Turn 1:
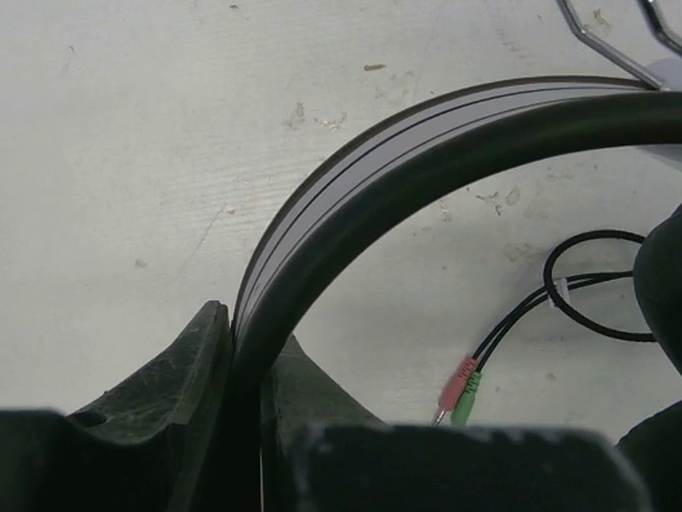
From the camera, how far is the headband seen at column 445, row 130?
9.4 centimetres

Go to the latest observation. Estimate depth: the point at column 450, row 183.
8.6 centimetres

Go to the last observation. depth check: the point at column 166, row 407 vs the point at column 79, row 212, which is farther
the point at column 79, row 212

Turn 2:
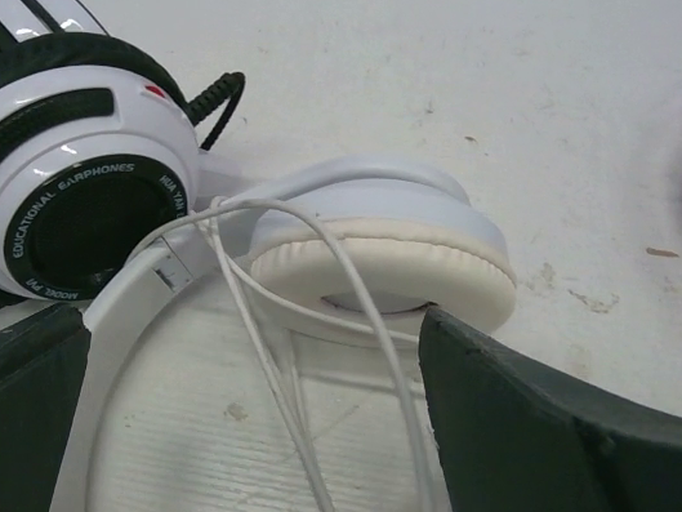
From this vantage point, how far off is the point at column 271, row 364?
21.4 centimetres

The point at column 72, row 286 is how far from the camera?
19.7 centimetres

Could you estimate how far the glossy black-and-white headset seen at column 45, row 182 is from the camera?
16.1 centimetres

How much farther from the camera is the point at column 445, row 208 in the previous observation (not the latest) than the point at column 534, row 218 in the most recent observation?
7.7 centimetres

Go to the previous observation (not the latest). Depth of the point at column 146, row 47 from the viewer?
35.3 centimetres

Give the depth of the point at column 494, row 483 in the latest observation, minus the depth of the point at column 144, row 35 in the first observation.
-25.2 centimetres

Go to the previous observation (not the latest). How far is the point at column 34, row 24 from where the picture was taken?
35.8 centimetres

